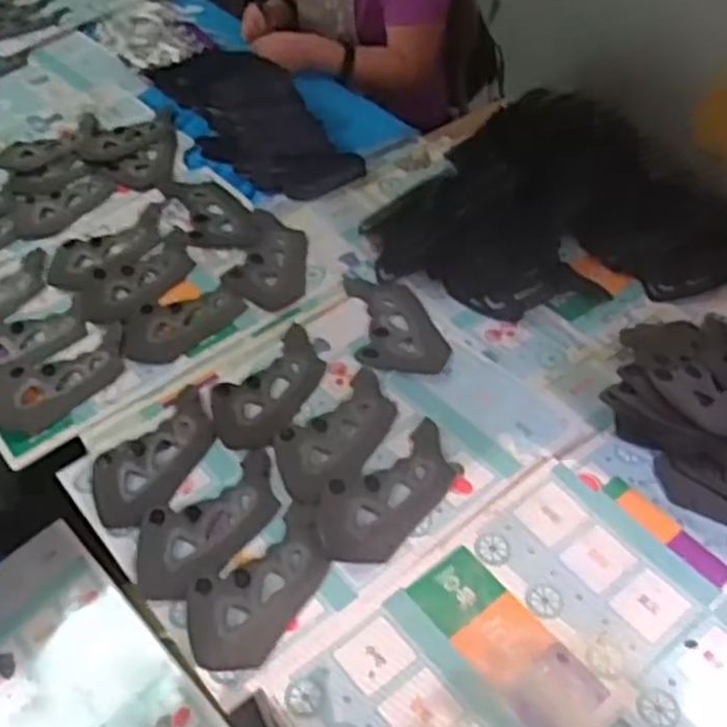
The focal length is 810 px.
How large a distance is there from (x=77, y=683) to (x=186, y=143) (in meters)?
0.97

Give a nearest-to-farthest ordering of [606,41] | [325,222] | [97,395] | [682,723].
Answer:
[682,723]
[97,395]
[325,222]
[606,41]

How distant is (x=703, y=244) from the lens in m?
1.24

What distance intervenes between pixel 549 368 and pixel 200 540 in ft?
1.71

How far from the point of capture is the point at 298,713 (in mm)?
789

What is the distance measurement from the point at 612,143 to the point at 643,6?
3.500 feet

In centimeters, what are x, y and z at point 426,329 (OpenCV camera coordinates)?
(9.1, -5.0, 117.1)

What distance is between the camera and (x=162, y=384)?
44.47 inches

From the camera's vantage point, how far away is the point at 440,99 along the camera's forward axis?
1997 millimetres

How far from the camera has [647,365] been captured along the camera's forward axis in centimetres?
104.2

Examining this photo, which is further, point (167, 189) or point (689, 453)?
point (167, 189)

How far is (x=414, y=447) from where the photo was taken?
1026mm

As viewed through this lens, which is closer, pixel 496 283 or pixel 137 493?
pixel 137 493

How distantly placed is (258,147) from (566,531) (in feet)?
2.82

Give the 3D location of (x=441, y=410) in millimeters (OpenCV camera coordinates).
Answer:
(102, 62, 1062)

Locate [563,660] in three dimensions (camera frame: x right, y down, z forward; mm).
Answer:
(206, 306, 825)

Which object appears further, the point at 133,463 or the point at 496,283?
the point at 496,283

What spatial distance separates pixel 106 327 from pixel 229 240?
257 millimetres

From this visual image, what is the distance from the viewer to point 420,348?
3.753 feet

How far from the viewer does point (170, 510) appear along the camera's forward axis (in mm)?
966

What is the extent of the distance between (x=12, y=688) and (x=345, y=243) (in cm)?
86.9

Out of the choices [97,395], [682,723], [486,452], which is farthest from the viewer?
[97,395]

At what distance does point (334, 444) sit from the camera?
1028 mm
